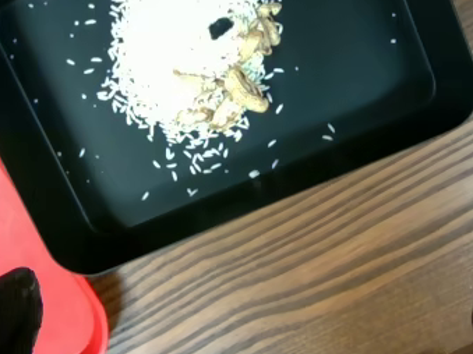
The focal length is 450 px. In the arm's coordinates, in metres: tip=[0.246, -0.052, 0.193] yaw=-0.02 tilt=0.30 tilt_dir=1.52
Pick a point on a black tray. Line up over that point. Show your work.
Black tray: at (392, 91)
Going straight down, the gripper lands at: (255, 139)
Error right in the picture ≈ 0.087 m
Error up in the picture ≈ 0.032 m
Picture right, in the arm's axes = (cos(yaw), sin(yaw)) = (cos(-0.02), sin(-0.02)) = (1.000, -0.020)
Picture up, in the arm's axes = (-sin(yaw), cos(yaw)) = (0.020, 1.000)
Move = error right × picture right + error up × picture up = 0.087 × (1.000, -0.020) + 0.032 × (0.020, 1.000) = (0.088, 0.030) m
Goal = tip + move = (0.246, -0.052) + (0.088, 0.030) = (0.334, -0.022) m
Length of the move = √(0.088² + 0.030²) = 0.093 m
Lined up before moving (within 0.02 m)? 0.093 ≥ 0.02, so no
